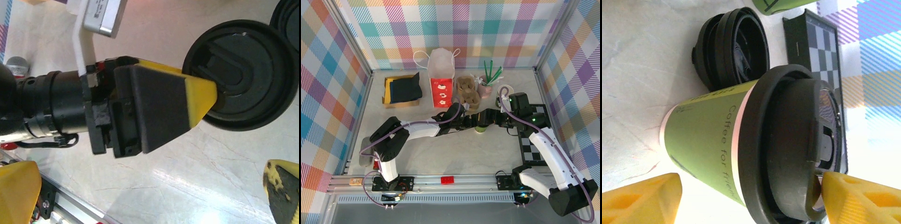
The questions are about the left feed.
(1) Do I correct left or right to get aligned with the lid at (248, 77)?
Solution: right
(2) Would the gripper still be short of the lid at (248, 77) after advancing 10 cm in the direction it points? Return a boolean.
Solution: false
